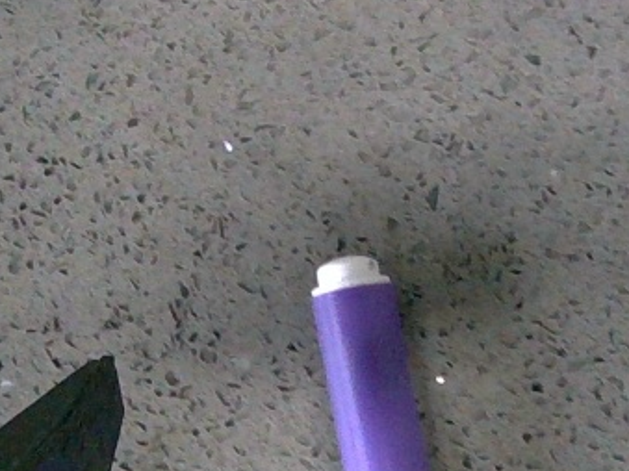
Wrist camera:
from the fingertips, is the purple pen under 1 centimeter away
A) No B) Yes
=> A
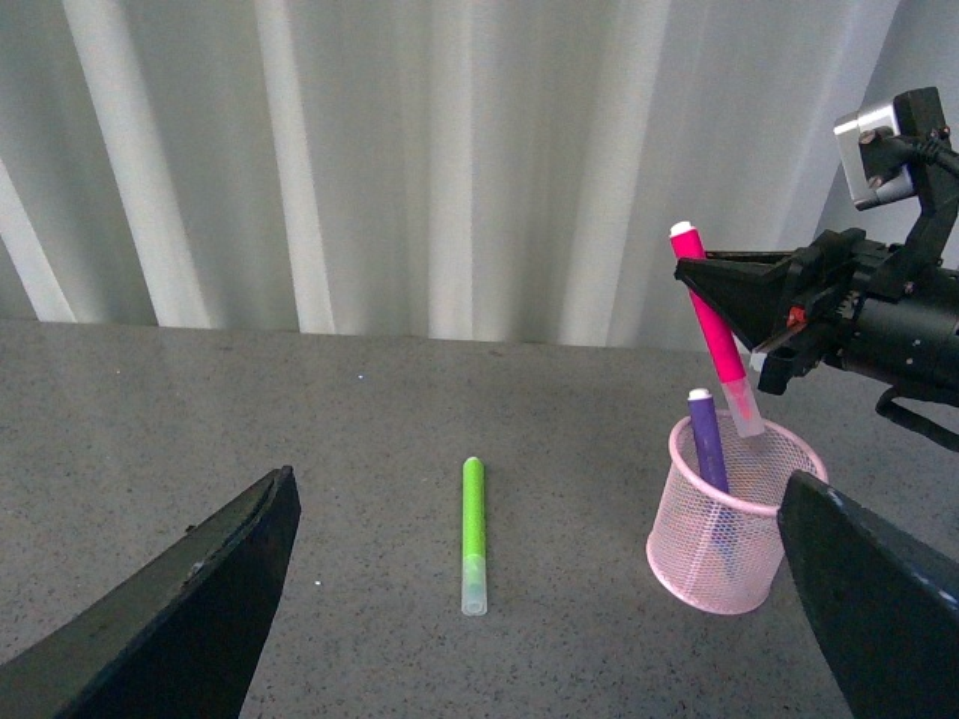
from the fingertips, is the purple pen under 20 centimeters away
A) Yes B) No
=> B
